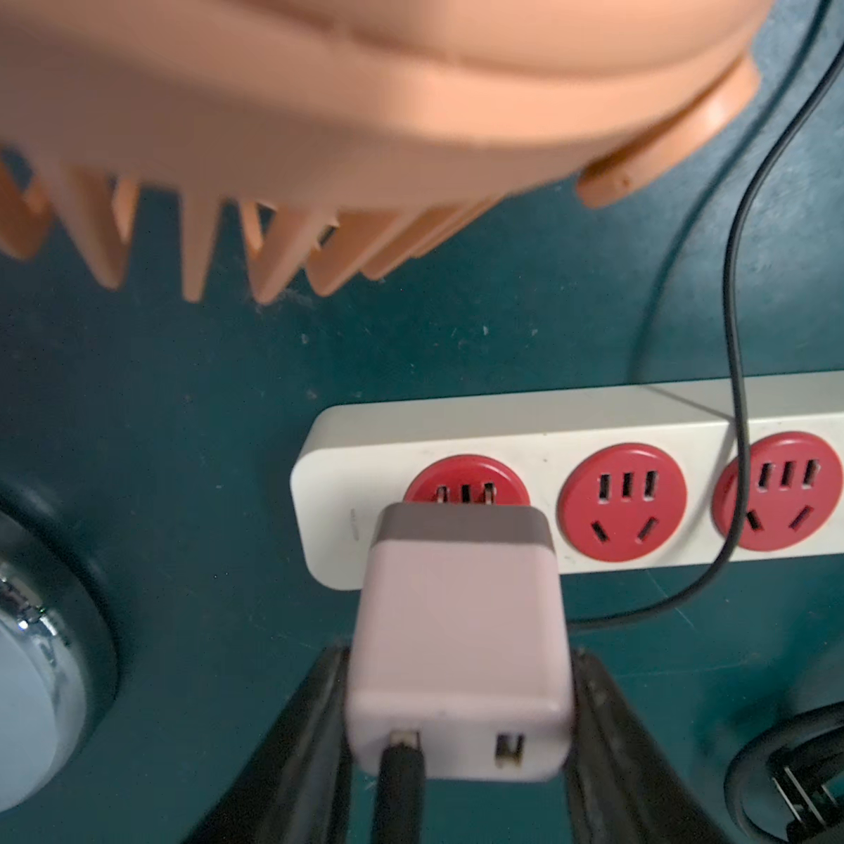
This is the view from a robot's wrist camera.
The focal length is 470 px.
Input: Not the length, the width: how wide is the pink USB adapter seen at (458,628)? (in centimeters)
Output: 3.9cm
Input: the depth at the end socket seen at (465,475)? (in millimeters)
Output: 128mm
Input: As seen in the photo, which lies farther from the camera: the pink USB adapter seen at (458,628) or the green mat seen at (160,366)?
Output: the green mat
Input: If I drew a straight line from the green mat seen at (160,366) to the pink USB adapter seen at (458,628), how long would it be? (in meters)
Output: 0.118m
